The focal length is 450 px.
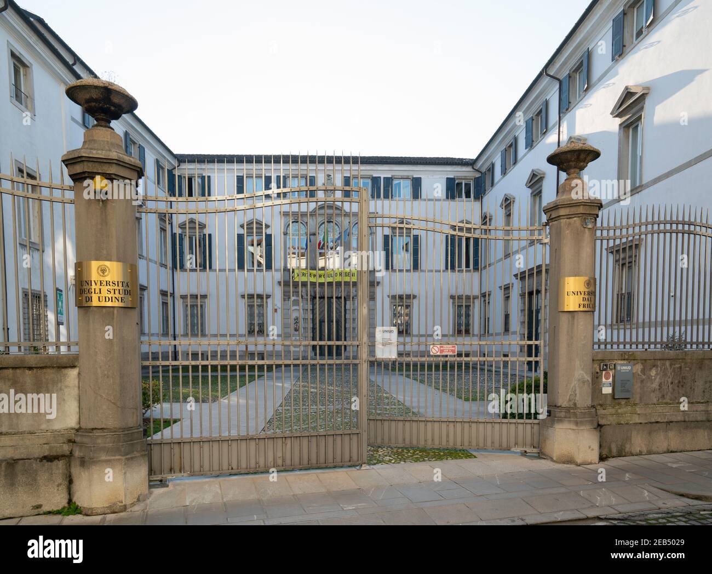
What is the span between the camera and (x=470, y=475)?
19.5 feet

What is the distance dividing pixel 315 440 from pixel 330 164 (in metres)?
13.7

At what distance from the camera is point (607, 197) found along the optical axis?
51.4 feet

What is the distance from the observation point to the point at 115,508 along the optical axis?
4812 mm

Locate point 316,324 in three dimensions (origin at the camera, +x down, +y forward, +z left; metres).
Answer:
(0.50, 6.07, 0.53)

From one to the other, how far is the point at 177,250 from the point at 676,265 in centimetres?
718

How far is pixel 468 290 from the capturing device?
2195 cm

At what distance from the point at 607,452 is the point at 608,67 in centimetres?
1410

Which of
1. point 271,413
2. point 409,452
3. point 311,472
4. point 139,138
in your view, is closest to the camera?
point 311,472

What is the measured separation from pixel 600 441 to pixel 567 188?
3.69 metres

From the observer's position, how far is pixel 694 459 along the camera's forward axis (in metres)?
6.57

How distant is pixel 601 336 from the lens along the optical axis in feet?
26.6

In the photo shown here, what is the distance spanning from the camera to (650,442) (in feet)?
22.3

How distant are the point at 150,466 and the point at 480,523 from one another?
385 cm

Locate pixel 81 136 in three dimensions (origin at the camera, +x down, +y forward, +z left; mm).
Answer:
(-6219, 18703, 11319)

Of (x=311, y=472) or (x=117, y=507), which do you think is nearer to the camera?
(x=117, y=507)

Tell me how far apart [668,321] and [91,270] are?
314 inches

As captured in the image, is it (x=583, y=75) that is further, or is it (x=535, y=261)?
(x=583, y=75)

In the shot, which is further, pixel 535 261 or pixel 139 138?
pixel 139 138

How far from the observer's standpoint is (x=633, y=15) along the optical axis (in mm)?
14336

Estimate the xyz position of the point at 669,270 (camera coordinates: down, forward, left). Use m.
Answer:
(-0.27, 7.12, -4.92)

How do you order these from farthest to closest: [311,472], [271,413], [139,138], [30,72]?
[139,138] → [30,72] → [271,413] → [311,472]

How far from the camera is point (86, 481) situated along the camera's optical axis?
4785mm
